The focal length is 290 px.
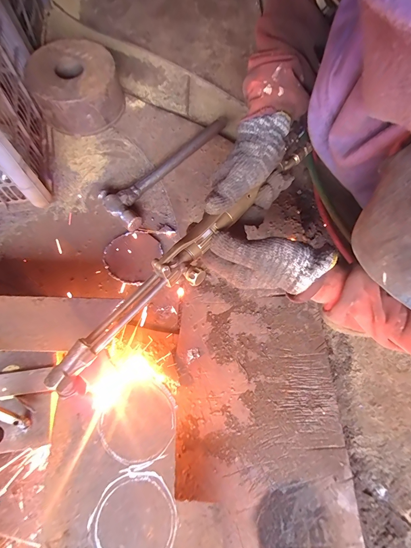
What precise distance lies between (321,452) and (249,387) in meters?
0.120

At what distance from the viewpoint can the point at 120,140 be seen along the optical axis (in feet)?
1.911

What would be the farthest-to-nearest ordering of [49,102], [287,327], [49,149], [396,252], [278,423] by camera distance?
[49,149]
[49,102]
[287,327]
[278,423]
[396,252]

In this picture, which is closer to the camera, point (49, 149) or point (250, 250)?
point (250, 250)

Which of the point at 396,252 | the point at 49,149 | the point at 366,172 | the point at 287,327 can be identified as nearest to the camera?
the point at 396,252

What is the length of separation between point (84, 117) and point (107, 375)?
18.04 inches

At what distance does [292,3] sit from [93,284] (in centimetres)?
44.9

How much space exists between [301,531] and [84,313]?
0.382 metres

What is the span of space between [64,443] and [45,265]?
0.271 m

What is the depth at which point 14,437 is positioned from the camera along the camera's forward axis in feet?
1.101

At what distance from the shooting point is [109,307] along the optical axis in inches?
15.41

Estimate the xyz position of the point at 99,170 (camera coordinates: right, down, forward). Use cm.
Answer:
(-20.2, -19.7, 55.8)

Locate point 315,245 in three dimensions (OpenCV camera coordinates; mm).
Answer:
(198, -50, 518)

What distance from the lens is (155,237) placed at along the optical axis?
0.512 meters

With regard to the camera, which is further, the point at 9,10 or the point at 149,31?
the point at 149,31

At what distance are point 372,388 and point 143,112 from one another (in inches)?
25.88

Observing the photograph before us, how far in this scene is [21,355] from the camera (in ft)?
1.224

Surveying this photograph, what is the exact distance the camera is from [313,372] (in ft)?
1.359

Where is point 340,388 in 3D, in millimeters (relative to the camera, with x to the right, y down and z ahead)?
(209, 176, 440)

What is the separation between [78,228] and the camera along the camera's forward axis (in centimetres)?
51.3

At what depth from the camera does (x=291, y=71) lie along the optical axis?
32.6 cm

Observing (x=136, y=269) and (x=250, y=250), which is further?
(x=136, y=269)

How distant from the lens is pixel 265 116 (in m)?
0.343
